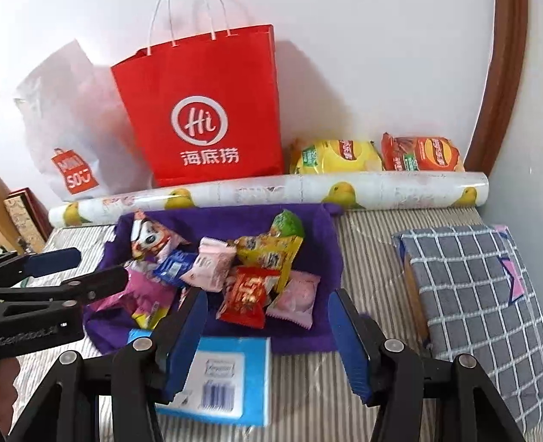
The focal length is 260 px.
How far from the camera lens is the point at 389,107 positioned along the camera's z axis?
1.469 ft

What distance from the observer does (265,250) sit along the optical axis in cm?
30.6

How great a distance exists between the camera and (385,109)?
1.485 feet

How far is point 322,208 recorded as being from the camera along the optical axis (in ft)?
1.210

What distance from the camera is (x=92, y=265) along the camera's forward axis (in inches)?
14.87

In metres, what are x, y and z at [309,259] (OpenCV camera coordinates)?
(0.052, 0.052, 0.356)

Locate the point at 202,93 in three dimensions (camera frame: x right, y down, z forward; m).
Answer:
(-0.092, -0.172, 0.318)

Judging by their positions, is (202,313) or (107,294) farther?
(107,294)

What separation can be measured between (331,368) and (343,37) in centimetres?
49.0

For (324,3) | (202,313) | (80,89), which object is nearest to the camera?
(202,313)

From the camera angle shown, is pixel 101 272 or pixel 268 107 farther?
pixel 268 107

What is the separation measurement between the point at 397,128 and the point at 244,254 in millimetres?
412

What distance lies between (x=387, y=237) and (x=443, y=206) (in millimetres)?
136

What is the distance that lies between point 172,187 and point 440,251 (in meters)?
0.413

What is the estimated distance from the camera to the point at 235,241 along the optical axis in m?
0.311

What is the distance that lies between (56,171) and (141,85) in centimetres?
26.0

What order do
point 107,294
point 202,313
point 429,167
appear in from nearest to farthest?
point 202,313 < point 107,294 < point 429,167

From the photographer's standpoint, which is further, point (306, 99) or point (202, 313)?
point (306, 99)

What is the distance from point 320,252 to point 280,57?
33.0cm

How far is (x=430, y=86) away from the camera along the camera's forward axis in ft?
1.323

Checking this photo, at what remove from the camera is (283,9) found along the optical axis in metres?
0.326

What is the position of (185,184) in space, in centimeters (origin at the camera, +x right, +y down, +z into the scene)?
(-15.0, -6.4, 44.2)

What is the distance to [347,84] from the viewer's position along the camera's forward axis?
0.423 meters
